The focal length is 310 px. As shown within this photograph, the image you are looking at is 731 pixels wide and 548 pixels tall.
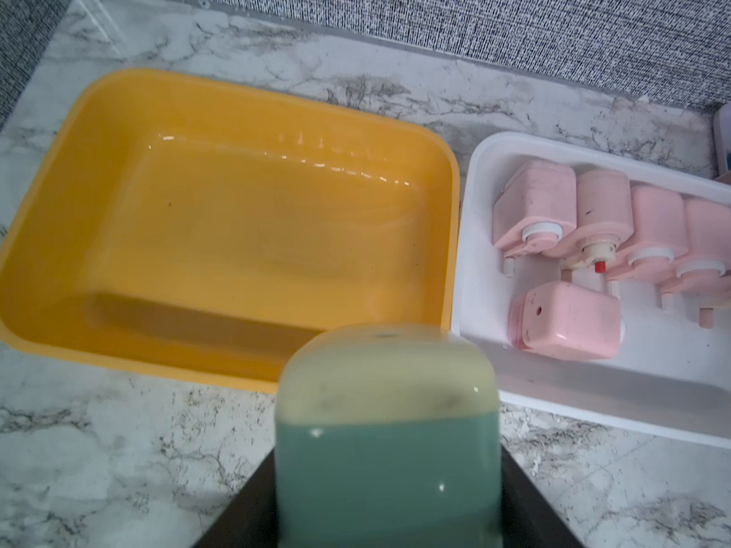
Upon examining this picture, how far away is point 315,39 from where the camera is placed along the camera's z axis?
16.12 inches

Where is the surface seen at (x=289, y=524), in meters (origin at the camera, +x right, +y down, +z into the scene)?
(-0.016, 0.050, 0.066)

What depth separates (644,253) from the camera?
0.279m

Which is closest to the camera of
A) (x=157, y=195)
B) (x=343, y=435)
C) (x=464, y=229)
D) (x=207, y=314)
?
(x=343, y=435)

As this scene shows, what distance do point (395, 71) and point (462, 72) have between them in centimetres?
9.2

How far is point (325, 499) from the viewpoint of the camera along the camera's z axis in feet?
0.213

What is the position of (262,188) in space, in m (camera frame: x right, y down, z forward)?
(-0.111, -0.087, 0.345)

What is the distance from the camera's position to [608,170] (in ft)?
0.904

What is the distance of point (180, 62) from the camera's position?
0.390 metres

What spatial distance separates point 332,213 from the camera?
1.118 feet

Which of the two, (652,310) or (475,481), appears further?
(652,310)

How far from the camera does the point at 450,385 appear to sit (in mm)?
69

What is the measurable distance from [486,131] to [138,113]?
1.292ft

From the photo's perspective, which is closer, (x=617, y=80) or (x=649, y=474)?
(x=649, y=474)

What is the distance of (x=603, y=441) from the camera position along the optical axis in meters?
0.294

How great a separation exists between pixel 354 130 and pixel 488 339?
0.245 m

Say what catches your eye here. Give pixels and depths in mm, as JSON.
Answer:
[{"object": "mint green pencil sharpener", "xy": [388, 427], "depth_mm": 67}, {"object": "yellow storage box", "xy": [222, 228], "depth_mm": 332}]

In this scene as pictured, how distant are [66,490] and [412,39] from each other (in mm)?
586
